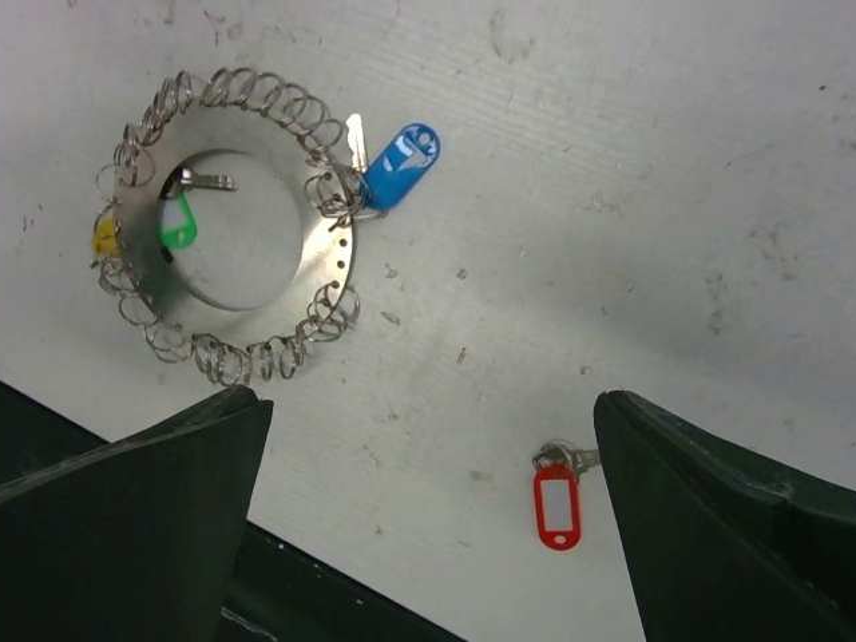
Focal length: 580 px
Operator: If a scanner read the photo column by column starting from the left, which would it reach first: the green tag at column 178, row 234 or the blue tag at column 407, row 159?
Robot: The green tag
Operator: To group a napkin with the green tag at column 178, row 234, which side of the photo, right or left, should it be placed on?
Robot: Left
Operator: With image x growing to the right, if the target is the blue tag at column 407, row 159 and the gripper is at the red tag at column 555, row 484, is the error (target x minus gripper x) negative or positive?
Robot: Negative
